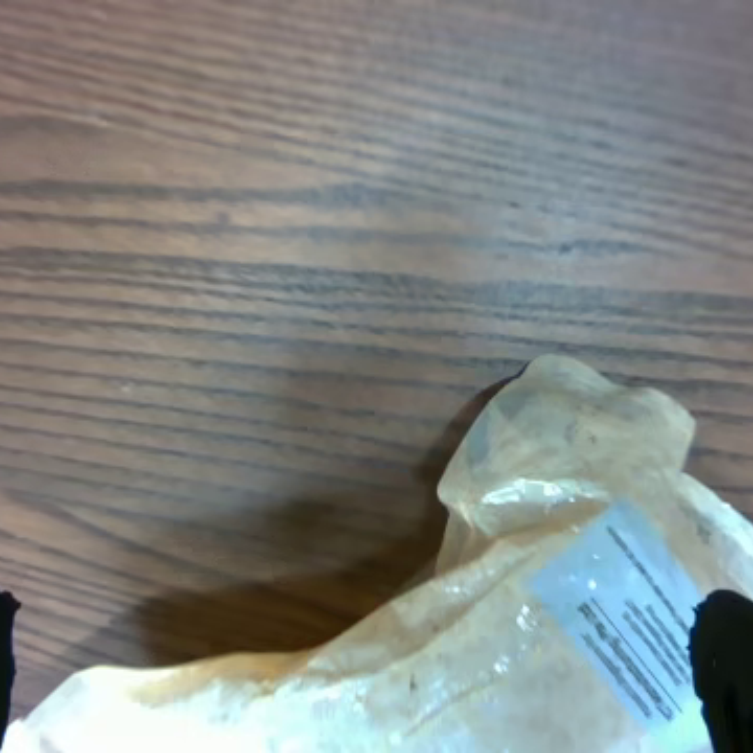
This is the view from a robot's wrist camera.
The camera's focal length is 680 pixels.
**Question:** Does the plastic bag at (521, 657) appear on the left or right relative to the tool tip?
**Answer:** right

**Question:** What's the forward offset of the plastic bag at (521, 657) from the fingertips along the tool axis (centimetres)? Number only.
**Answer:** 4.1

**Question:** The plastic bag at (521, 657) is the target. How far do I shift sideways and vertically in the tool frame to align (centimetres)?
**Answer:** right by 3.5, then down by 5.1

